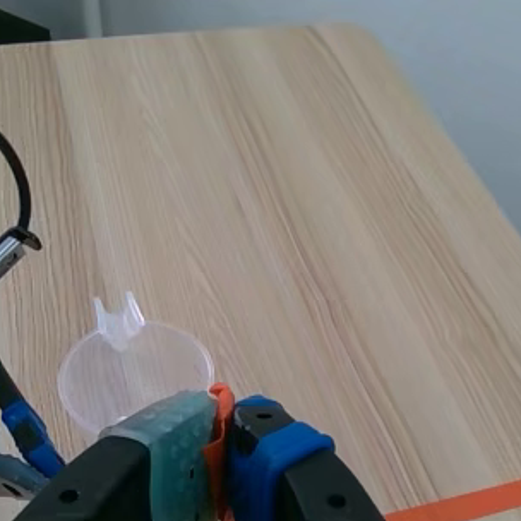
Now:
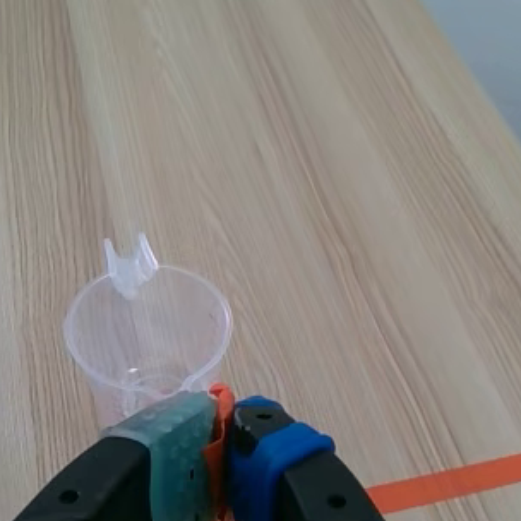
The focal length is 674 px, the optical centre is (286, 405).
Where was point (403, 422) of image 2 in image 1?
[380, 460]
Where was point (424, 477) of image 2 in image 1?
[400, 512]
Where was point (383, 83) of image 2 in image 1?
[356, 138]
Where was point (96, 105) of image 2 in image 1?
[86, 167]
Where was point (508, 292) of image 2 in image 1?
[478, 333]
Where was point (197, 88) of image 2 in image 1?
[182, 148]
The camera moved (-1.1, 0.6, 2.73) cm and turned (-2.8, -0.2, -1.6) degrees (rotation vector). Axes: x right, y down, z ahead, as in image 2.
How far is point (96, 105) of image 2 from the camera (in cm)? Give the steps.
Same point in image 1: (86, 167)
Lens distortion: small
With the camera's turn undone = (86, 167) rotated by (2.8, 0.2, 1.6) degrees = (92, 124)
Parallax in y = 124 - 105 = 19 px
Pixels from centre = 124 - 405 = -281 px
Depth = (focal length * move down - pixels from centre * move ahead) / parallax = (674 * 0.6 - (-281) * 2.73) / 19 = (404.4 - (-767.13)) / 19 = 1171.53 / 19 = 61.7 cm
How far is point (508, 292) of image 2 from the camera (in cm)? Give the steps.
Same point in image 1: (478, 333)
Lens distortion: small
With the camera's turn undone = (478, 333) rotated by (2.8, 0.2, 1.6) degrees = (484, 305)
Parallax in x = 484 - 508 = -24 px
Pixels from centre = 484 - 286 = 198 px
Depth = (focal length * move right - pixels from centre * move ahead) / parallax = (674 * (-1.1) - 198 * 2.73) / (-24) = (-741.4 - 540.54) / (-24) = -1281.94 / (-24) = 53.4 cm
